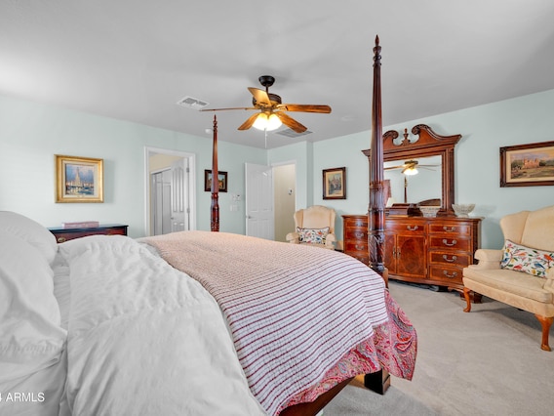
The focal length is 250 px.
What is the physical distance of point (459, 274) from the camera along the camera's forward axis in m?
3.18

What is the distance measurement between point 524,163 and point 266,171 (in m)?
4.40

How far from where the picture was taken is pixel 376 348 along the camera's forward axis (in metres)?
1.45

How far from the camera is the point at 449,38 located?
201 centimetres

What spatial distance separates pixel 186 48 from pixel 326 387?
2636 mm

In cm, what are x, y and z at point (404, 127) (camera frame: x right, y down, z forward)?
(210, -132, 407)

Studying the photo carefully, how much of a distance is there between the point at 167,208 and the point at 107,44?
379 centimetres

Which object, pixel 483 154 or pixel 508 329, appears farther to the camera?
pixel 483 154

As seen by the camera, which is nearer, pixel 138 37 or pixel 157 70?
pixel 138 37

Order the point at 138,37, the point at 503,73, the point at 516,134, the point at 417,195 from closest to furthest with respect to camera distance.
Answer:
the point at 138,37 < the point at 503,73 < the point at 516,134 < the point at 417,195

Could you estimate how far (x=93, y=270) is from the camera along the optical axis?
1.03 metres

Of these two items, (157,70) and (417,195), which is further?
(417,195)

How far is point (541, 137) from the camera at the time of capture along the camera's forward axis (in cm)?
296

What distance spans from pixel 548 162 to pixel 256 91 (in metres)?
3.56

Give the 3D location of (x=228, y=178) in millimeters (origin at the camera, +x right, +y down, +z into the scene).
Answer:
(-998, -627, 5387)

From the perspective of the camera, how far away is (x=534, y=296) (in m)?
2.09

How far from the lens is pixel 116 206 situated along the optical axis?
4.06m

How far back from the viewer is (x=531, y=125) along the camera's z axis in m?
3.03

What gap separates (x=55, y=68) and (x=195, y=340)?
10.5ft

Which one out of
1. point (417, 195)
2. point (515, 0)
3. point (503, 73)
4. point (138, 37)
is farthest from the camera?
point (417, 195)

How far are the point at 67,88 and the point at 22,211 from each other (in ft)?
5.53

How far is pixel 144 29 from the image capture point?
201 cm

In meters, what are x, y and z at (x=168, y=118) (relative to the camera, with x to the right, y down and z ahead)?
(-1.65, -1.37, 3.96)
